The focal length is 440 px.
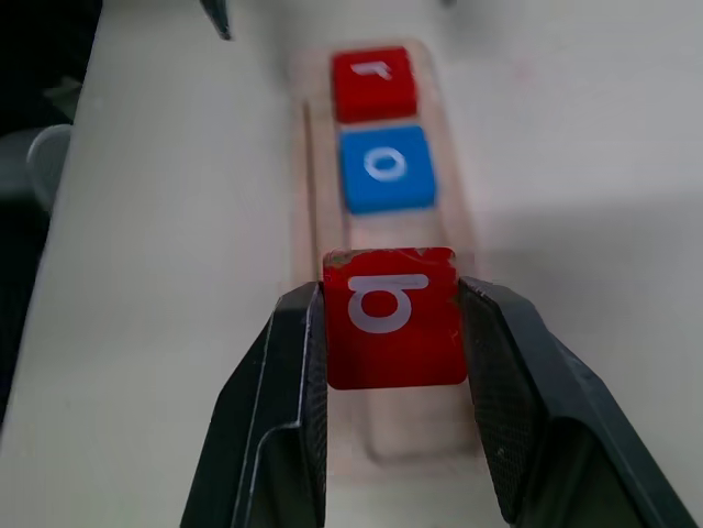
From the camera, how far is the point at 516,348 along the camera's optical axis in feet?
0.218

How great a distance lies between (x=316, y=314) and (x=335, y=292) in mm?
13

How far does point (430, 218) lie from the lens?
153mm

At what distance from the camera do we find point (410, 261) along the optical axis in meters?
0.101

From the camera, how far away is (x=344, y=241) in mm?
150

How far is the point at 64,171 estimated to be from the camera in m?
0.180

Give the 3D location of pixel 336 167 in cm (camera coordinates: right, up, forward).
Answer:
(-0.3, 3.5, 16.1)

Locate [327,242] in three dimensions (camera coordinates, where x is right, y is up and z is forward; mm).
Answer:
(-6, 7, 151)

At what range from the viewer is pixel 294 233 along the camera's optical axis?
0.505ft

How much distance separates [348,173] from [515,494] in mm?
115

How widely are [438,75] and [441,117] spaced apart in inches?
0.92

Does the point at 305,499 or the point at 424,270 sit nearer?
the point at 305,499

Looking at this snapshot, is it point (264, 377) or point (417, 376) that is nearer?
point (264, 377)

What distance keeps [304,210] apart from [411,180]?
0.039 m

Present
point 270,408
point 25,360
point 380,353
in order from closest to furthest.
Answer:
point 270,408
point 380,353
point 25,360

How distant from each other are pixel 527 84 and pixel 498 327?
0.152 metres

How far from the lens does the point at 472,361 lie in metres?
0.088

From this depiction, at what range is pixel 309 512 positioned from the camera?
66 mm

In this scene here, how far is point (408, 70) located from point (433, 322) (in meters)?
0.115

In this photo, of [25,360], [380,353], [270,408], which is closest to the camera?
[270,408]

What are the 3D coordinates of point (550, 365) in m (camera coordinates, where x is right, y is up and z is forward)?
(0.030, -0.015, 0.064)

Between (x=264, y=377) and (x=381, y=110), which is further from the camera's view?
(x=381, y=110)

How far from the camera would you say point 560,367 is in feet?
0.209
